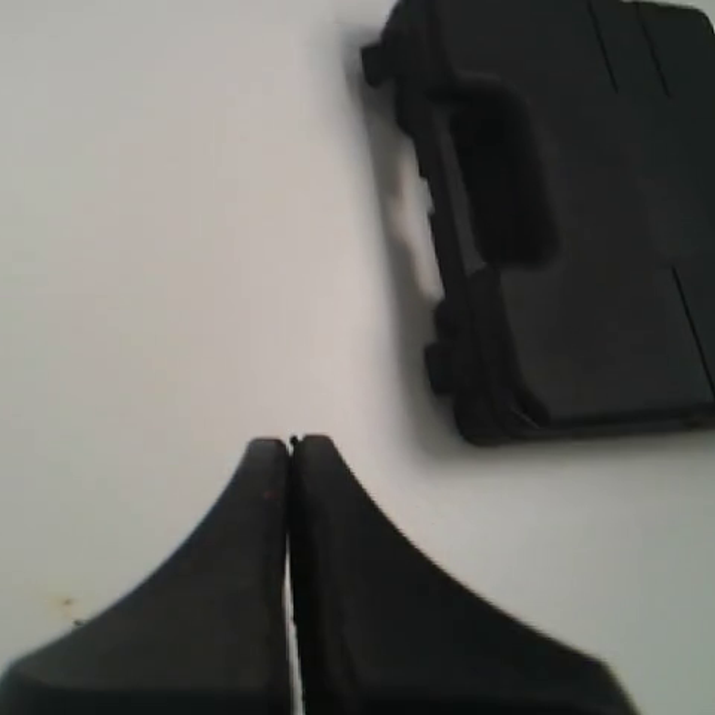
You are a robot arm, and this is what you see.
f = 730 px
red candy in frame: no
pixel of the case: [599, 225]
